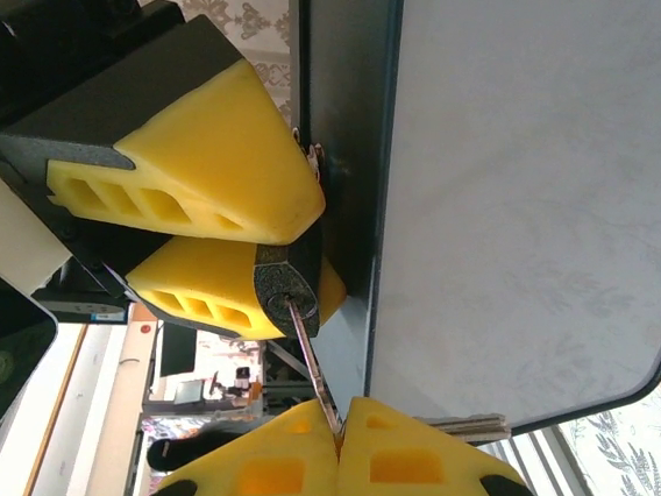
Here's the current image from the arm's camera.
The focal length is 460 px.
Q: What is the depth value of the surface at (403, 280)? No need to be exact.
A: Looks like 11 cm.
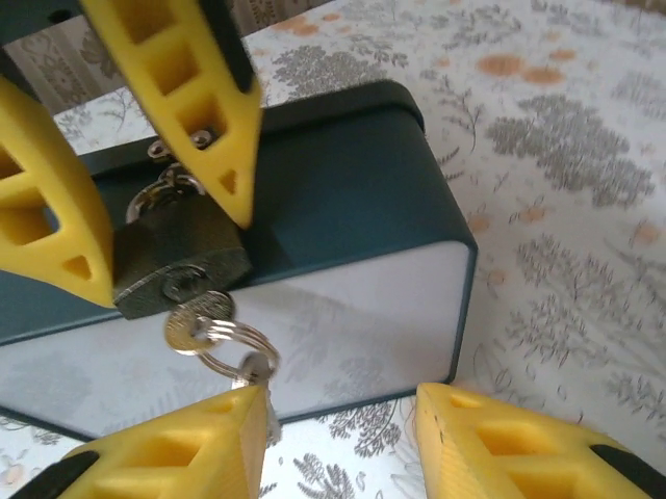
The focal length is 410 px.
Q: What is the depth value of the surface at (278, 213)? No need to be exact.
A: Looks like 12 cm.
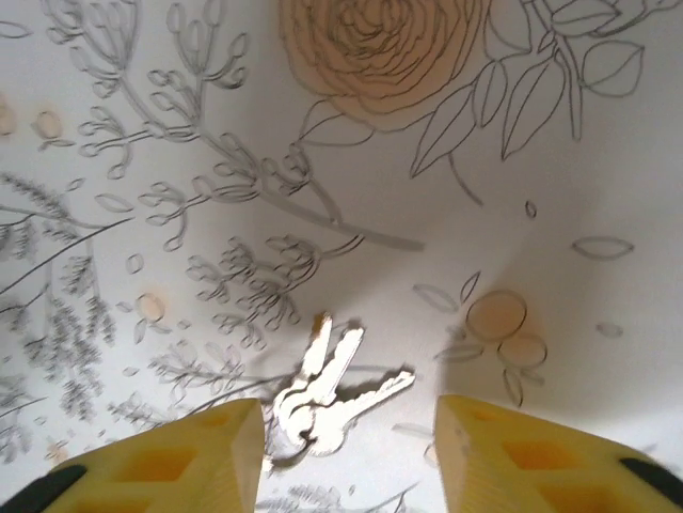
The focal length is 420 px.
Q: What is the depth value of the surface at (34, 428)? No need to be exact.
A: Looks like 16 cm.
